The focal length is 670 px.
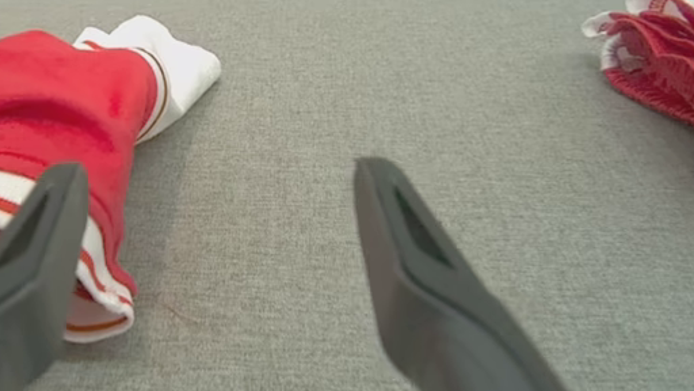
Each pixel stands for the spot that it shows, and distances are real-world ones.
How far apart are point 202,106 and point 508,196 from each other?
5.55 inches

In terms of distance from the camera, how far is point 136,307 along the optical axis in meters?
0.23

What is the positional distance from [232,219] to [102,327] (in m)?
0.07

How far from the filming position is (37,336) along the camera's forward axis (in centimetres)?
8.0

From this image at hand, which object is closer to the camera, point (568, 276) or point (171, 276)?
point (171, 276)

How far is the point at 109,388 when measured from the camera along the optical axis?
0.20m

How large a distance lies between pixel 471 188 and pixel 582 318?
0.07 m

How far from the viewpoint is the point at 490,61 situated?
0.38 m

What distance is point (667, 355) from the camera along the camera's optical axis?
241 millimetres

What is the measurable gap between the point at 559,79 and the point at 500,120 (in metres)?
0.06

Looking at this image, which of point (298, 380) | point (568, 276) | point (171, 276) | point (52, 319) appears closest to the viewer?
point (52, 319)

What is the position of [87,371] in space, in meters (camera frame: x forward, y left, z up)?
(0.206, 0.081, -0.056)

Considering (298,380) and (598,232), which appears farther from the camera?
(598,232)

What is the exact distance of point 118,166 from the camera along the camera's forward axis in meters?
0.20

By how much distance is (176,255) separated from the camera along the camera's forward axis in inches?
9.61

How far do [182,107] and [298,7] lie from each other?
0.17m

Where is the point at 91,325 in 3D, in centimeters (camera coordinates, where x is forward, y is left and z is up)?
(20.4, 8.0, -4.2)

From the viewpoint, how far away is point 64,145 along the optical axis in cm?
18.8

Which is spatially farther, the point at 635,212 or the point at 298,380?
the point at 635,212

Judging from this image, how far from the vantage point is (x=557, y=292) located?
254 mm

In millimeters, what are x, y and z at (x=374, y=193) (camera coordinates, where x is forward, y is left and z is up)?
(99, -4, 0)

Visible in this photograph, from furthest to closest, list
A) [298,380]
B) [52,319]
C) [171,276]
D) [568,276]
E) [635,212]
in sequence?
[635,212], [568,276], [171,276], [298,380], [52,319]

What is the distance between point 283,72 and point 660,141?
17.4 centimetres
